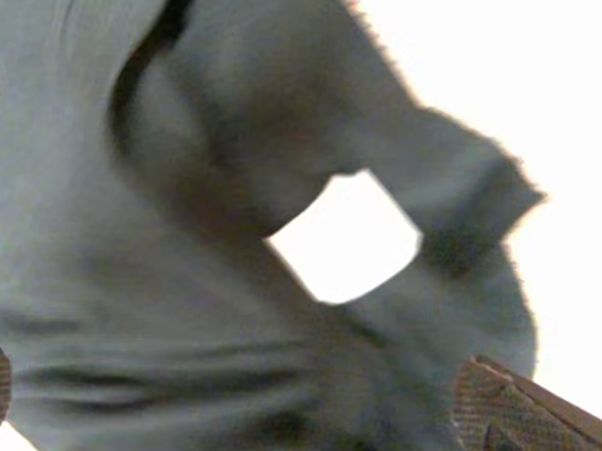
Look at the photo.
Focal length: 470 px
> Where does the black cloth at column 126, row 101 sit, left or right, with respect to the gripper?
Left.
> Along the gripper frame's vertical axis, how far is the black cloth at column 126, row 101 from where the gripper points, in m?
Up 0.029 meters.
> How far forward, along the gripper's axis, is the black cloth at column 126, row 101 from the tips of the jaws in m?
Roughly 0.108 meters.
